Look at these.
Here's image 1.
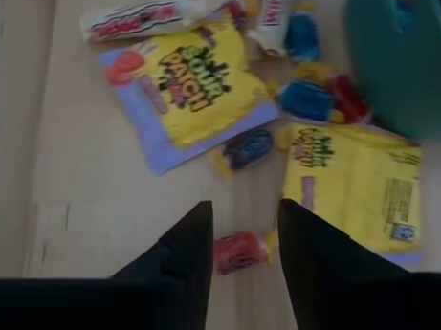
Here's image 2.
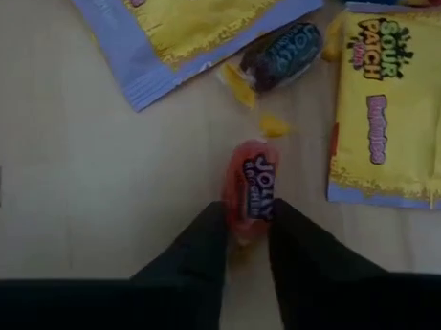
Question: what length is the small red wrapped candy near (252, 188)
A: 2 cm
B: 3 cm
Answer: B

